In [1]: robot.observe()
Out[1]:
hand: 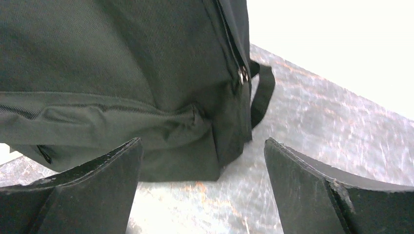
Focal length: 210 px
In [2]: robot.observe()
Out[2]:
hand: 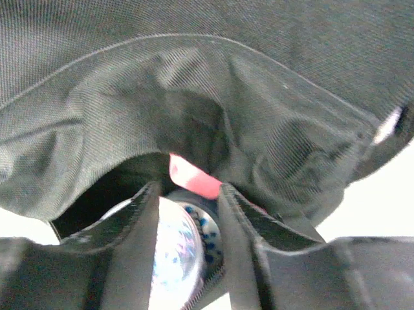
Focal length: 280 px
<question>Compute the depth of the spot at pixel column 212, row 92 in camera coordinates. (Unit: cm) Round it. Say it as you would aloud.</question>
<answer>twelve centimetres</answer>
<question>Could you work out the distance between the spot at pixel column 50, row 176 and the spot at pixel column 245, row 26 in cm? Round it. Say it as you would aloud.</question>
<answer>eleven centimetres</answer>
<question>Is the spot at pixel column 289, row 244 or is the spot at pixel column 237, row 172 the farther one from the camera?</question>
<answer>the spot at pixel column 237, row 172</answer>
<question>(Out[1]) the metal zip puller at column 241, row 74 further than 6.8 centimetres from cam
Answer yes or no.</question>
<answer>yes</answer>
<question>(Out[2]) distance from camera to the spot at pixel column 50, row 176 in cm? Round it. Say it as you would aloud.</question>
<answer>thirteen centimetres</answer>
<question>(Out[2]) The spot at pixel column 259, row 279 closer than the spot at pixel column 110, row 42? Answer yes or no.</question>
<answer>yes</answer>
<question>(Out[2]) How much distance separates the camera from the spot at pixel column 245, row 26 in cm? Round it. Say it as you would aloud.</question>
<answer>eleven centimetres</answer>
